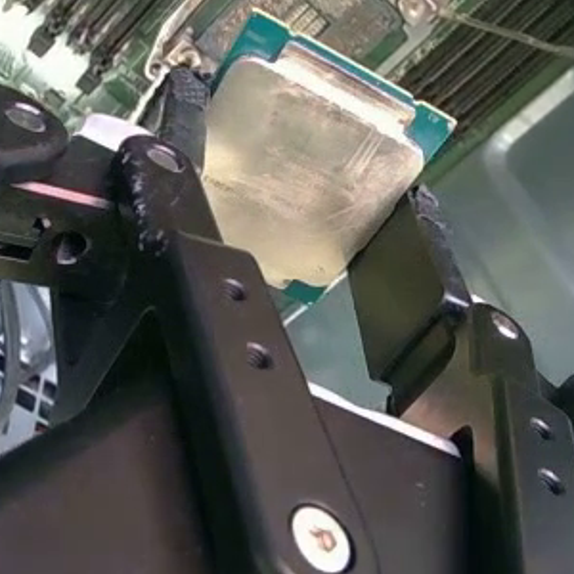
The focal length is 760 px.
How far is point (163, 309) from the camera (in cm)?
8.5
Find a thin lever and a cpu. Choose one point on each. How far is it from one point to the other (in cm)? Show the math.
Thin lever: at (506, 33), depth ~ 28.5 cm
Cpu: at (309, 161), depth ~ 14.2 cm
Offset in the image plane ~ 10.5 cm
Depth offset = 28.5 - 14.2 = 14.3 cm
Total distance = sqrt(offset in the image plane**2 + depth offset**2) = sqrt(10.5**2 + 14.3**2) = 17.7 cm
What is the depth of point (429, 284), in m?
0.13
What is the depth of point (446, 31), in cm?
28.5
